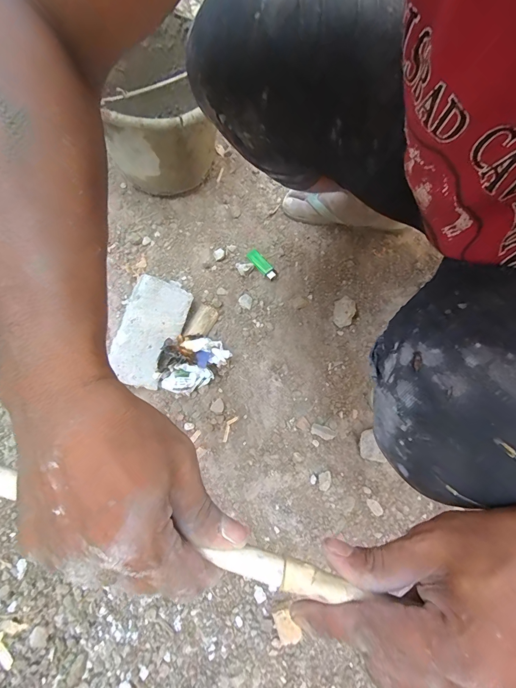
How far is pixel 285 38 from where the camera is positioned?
0.989ft

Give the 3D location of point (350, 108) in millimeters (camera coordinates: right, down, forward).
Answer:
(96, -245, 341)

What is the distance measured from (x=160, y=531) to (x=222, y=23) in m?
0.402

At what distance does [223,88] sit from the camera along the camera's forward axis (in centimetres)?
31.8

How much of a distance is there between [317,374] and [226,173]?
50.8cm

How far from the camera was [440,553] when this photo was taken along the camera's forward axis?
0.562 ft

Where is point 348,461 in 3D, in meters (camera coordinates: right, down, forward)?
(0.161, 0.212, 0.588)

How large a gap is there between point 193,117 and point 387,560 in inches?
25.19

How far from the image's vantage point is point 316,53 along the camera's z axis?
0.308 m

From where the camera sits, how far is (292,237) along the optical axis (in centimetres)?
70.4

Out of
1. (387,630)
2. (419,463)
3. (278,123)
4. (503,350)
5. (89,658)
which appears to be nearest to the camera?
(387,630)

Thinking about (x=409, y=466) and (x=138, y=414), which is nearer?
(x=138, y=414)

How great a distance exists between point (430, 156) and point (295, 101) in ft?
0.489

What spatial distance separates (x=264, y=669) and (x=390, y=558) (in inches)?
19.65

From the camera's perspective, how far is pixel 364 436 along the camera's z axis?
1.907 ft

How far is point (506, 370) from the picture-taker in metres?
0.183

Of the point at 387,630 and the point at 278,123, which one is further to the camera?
the point at 278,123

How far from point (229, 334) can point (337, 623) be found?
19.93 inches

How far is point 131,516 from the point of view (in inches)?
5.90

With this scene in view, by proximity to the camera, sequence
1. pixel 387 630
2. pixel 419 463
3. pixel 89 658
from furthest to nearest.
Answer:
pixel 89 658
pixel 419 463
pixel 387 630

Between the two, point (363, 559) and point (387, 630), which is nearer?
point (387, 630)

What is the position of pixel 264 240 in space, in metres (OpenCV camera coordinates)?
(0.014, -0.223, 0.705)

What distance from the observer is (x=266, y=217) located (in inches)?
28.35
